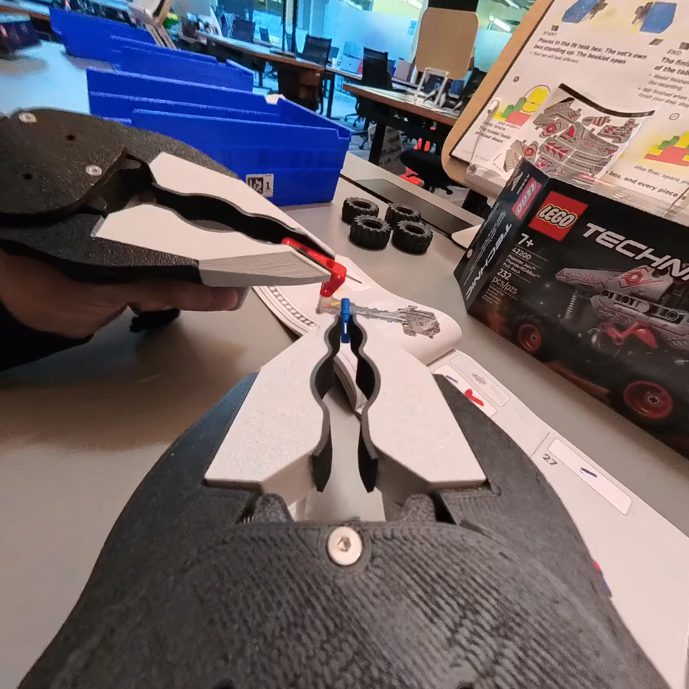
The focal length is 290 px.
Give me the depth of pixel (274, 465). Roughly 6.7 centimetres
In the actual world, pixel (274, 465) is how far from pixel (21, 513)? Roughly 15.7 centimetres
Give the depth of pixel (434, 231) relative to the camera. Roughly 48.5 centimetres
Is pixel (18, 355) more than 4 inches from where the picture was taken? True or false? True
